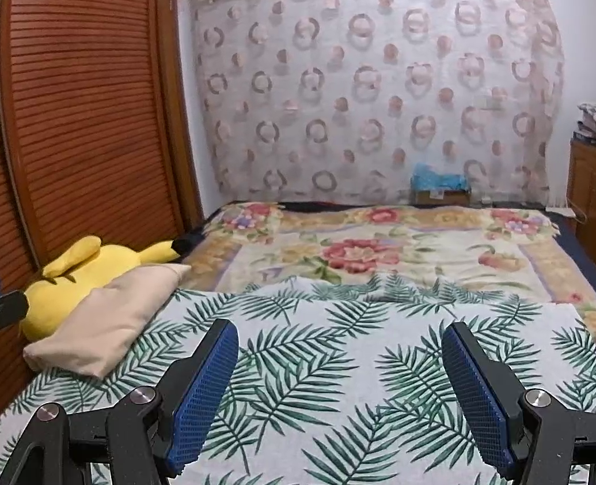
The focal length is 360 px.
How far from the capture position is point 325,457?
259 mm

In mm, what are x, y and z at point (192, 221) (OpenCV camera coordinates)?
(-480, -94, 1564)

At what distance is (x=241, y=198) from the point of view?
2437mm

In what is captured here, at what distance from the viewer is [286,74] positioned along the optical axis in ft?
6.568

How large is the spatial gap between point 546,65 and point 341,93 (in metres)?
1.269

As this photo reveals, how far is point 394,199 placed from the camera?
2132 mm

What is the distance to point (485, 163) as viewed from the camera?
1851mm

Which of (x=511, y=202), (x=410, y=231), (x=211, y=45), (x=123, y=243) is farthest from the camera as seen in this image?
(x=211, y=45)

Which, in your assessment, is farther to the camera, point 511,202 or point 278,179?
point 278,179

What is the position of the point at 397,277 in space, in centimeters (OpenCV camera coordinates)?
(26.3, 9.5, 91.6)

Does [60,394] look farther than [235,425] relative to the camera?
Yes

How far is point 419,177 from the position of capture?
197.8 cm

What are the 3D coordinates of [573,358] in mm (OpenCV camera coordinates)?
(293, 130, 284)

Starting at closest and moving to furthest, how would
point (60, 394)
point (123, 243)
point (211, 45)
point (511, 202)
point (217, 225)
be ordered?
point (60, 394)
point (123, 243)
point (217, 225)
point (511, 202)
point (211, 45)

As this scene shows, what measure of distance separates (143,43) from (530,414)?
1.482 metres

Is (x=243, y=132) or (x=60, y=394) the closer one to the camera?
(x=60, y=394)

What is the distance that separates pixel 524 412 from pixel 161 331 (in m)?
0.466

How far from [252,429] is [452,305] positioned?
0.282m

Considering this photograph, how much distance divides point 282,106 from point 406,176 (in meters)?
0.877

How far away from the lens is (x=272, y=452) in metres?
0.270

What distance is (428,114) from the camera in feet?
6.159

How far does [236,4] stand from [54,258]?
1879 mm

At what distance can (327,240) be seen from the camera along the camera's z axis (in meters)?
1.322
